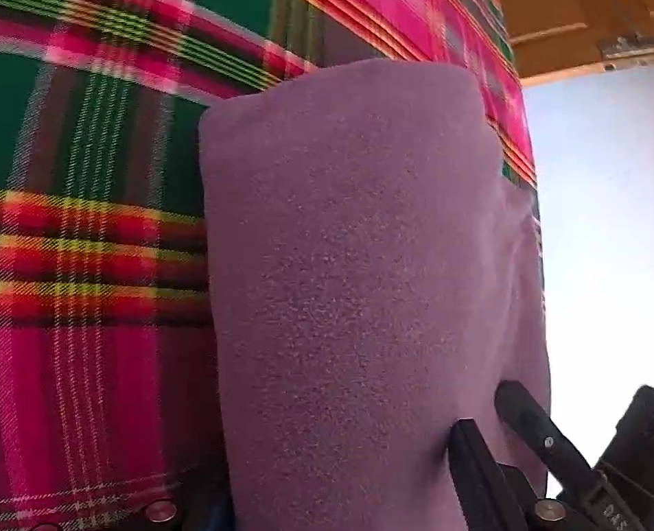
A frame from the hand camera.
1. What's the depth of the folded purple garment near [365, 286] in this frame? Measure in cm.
Close to 13.0 cm.
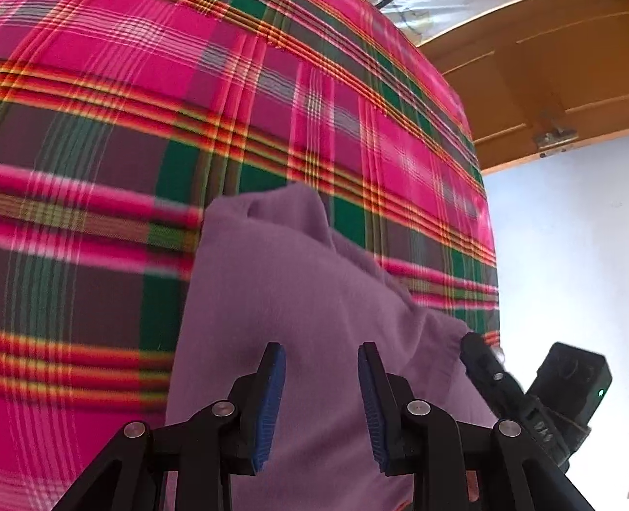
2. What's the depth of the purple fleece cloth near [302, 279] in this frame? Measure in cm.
Close to 18.2 cm.
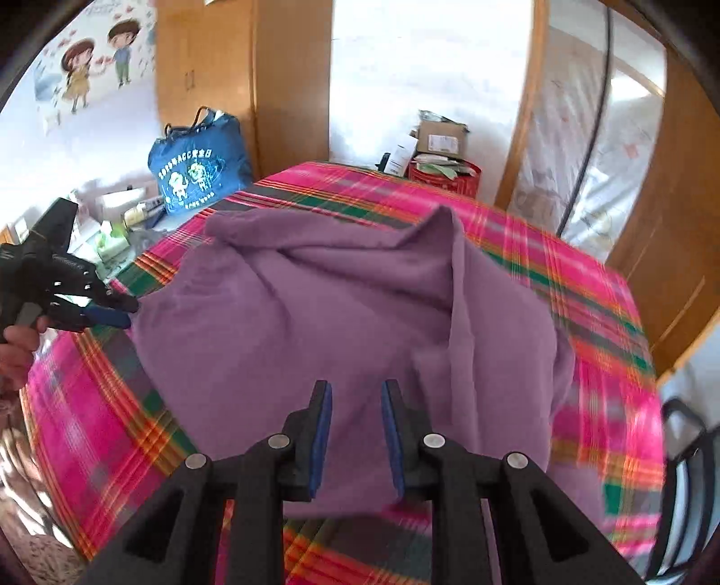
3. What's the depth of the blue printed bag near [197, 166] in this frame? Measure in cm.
Close to 64.9 cm.
